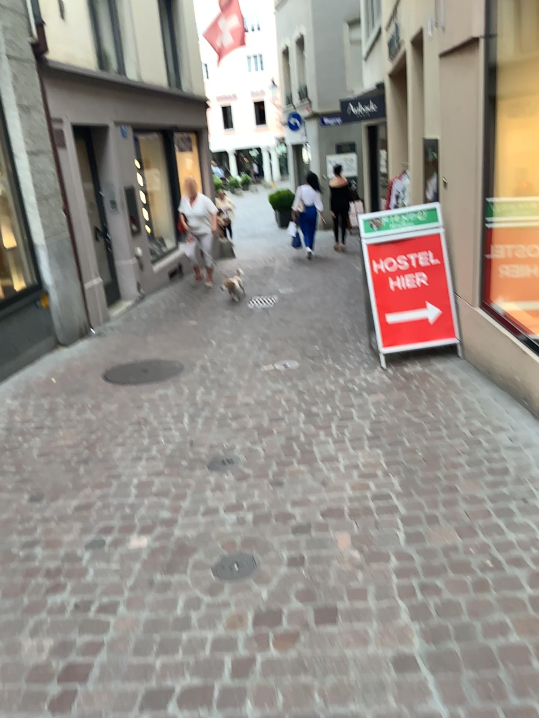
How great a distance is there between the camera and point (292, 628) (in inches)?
80.7

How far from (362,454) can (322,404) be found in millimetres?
833

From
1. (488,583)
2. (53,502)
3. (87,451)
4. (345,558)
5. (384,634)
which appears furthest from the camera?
(87,451)

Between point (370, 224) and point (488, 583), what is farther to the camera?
point (370, 224)

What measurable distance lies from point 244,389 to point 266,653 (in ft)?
8.52

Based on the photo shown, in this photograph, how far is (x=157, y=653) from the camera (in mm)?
2002

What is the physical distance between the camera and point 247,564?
7.97 ft

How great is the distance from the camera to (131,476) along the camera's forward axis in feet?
10.7

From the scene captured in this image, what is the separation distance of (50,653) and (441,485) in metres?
1.77

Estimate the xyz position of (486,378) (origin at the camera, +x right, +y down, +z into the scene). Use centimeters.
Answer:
(148, 19, 408)

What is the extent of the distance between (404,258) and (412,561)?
287 centimetres

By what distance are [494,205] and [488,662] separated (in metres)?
3.62

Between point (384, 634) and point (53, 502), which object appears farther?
point (53, 502)

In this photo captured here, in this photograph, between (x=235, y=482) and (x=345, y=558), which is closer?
(x=345, y=558)

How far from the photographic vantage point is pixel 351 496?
2.81 metres

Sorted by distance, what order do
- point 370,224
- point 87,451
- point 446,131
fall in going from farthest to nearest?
1. point 370,224
2. point 446,131
3. point 87,451

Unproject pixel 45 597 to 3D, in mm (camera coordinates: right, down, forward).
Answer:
(-871, 961, 2342)

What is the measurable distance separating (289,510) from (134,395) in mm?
2142

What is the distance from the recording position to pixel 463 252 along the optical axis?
14.3 ft

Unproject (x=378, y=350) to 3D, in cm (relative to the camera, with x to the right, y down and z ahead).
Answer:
(87, 0, 474)

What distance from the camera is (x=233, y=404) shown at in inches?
165

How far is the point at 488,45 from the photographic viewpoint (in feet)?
12.5

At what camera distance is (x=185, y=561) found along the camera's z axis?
8.18ft
